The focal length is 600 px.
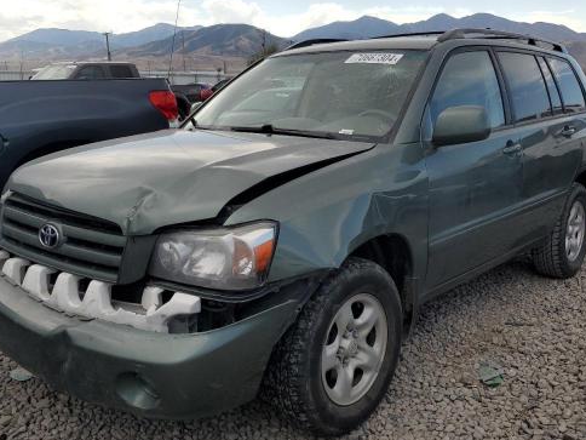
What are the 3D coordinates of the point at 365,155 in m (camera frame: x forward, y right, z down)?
(2.73, 0.33, -0.29)

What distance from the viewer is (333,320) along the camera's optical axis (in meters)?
2.42

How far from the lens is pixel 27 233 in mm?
2610

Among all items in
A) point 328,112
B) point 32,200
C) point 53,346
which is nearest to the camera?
point 53,346

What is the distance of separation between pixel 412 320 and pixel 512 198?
3.90 ft

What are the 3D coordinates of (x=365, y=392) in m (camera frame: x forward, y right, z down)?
(2.67, 0.32, 0.77)

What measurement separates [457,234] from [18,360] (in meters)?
2.17

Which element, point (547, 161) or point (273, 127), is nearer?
point (273, 127)

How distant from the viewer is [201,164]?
8.36 feet

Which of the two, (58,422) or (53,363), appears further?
(58,422)

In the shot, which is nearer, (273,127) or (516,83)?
(273,127)

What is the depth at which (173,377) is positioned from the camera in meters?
2.03

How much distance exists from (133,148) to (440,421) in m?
1.98

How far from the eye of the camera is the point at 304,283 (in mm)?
2304

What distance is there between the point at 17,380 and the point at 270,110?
1987 mm

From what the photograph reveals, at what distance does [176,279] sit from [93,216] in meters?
0.42

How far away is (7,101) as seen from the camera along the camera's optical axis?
4.17 m

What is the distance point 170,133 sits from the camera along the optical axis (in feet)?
11.4

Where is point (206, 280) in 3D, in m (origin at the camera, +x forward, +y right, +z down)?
(2.13, -0.31, 0.22)

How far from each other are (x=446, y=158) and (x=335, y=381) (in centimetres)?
129

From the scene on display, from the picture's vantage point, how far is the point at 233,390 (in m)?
2.19

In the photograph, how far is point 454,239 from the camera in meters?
3.16

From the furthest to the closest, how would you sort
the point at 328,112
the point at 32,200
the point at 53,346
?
1. the point at 328,112
2. the point at 32,200
3. the point at 53,346
